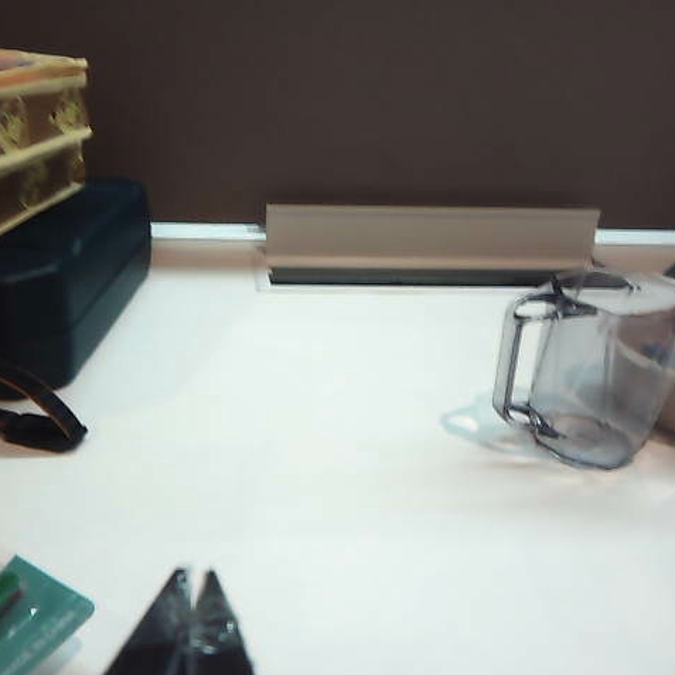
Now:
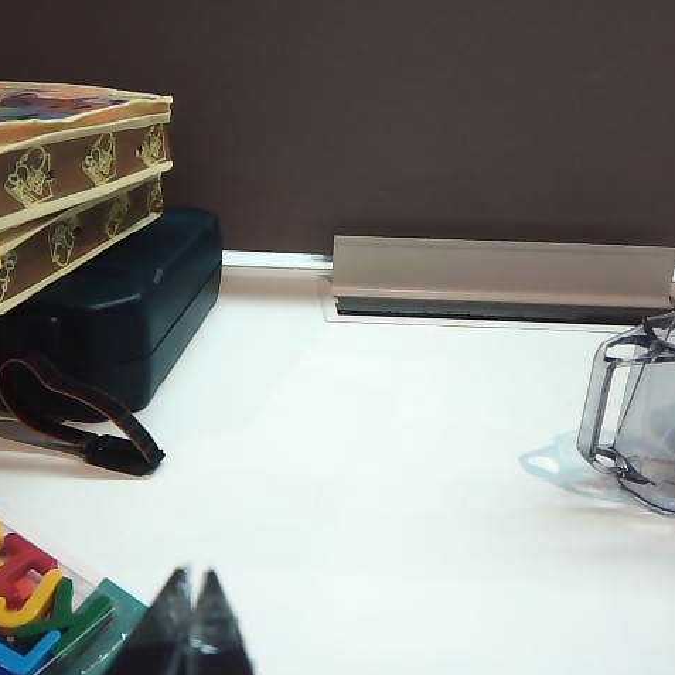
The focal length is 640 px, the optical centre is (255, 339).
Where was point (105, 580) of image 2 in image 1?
[15, 558]
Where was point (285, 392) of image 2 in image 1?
[214, 363]
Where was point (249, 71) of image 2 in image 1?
[173, 35]
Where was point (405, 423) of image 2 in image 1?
[332, 389]
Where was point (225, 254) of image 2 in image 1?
[154, 226]
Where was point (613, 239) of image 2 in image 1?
[537, 204]
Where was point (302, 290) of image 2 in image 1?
[234, 262]
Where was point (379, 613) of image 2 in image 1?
[299, 574]
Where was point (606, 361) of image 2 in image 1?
[516, 319]
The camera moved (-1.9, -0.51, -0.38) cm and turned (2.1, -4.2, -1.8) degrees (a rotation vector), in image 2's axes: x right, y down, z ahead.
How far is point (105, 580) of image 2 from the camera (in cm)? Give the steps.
Same point in image 1: (15, 558)
Lens distortion: small
Without the rotation = (15, 558) rotated by (-2.1, 4.2, 1.8) degrees = (57, 572)
Shift in x = 57 - 105 = -48 px
Pixels from centre = 57 - 255 = -198 px
Depth = (focal length * move right - pixels from centre * move ahead) / shift = (640 * (-1.9) - (-198) * (-0.38)) / (-48) = (-1216 - 75.24) / (-48) = -1291.24 / (-48) = 26.9 cm
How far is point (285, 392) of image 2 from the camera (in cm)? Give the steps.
Same point in image 1: (214, 363)
Lens distortion: small
Without the rotation = (214, 363) rotated by (-2.1, 4.2, 1.8) degrees = (260, 386)
Shift in x = 260 - 285 = -25 px
Pixels from centre = 260 - 255 = 5 px
Depth = (focal length * move right - pixels from centre * move ahead) / shift = (640 * (-1.9) - 5 * (-0.38)) / (-25) = (-1216 - (-1.9)) / (-25) = -1214.1 / (-25) = 48.6 cm
